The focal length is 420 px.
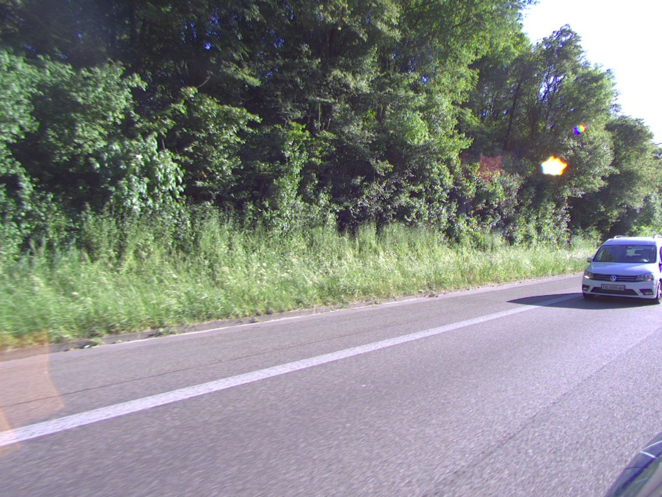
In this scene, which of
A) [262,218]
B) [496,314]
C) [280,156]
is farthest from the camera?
[280,156]

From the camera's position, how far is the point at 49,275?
26.7ft

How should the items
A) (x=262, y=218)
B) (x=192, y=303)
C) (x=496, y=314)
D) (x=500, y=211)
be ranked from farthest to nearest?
1. (x=500, y=211)
2. (x=262, y=218)
3. (x=496, y=314)
4. (x=192, y=303)

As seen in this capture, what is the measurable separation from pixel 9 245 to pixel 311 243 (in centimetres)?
889

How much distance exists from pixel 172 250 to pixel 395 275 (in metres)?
6.35

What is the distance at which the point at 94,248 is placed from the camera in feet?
31.4

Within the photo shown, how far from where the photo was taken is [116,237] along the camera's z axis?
10.3 metres

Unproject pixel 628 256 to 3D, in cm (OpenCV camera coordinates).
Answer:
(914, 23, 1347)

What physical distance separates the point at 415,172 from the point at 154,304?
1524 centimetres

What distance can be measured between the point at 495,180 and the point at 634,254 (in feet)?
37.4

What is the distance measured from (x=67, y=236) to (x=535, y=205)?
3206 cm

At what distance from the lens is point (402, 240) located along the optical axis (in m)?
17.7

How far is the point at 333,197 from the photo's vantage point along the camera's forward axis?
17.1m

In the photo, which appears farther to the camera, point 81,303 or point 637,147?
point 637,147

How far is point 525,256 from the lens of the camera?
20639mm

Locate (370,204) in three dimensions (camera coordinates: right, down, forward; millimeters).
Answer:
(1589, -1727, 17396)

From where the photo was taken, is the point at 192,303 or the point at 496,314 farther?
the point at 496,314

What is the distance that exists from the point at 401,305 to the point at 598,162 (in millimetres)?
26087

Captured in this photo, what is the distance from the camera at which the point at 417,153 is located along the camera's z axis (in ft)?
61.2

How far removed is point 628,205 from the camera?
44628mm

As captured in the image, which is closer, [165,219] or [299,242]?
[165,219]

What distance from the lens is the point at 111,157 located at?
10.3 m

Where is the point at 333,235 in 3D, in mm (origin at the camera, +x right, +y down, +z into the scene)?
(98, -441, 14827)
